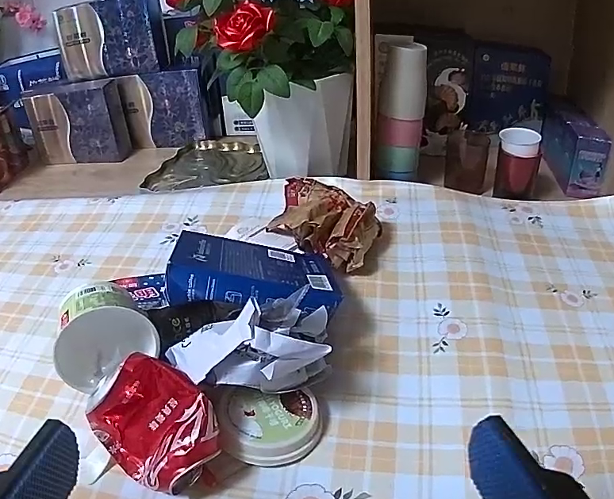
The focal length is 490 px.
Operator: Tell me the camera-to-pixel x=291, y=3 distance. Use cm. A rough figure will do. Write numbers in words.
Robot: sixty-four centimetres
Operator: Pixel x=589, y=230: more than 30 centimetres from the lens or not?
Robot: yep
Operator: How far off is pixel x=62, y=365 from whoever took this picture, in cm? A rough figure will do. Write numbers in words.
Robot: thirty-three centimetres
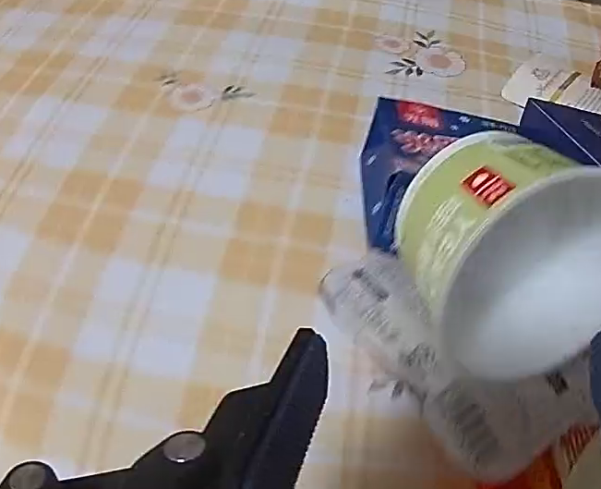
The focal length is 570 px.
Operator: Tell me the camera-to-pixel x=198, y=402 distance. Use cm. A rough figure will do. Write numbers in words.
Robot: twenty-three centimetres
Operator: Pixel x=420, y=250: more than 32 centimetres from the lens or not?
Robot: nope
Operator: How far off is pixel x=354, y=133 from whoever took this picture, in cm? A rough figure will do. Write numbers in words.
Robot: thirty-three centimetres
